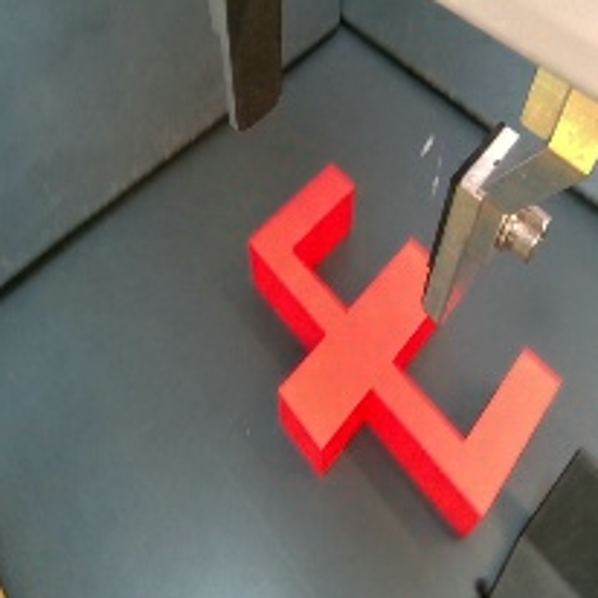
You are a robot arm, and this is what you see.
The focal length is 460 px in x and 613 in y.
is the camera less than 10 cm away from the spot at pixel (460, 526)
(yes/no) no
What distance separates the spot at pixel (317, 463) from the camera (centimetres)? 22.2 cm
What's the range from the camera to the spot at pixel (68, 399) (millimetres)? 250 mm
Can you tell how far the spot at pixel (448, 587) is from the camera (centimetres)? 20.7 cm
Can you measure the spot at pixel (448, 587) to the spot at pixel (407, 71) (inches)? 11.4 in
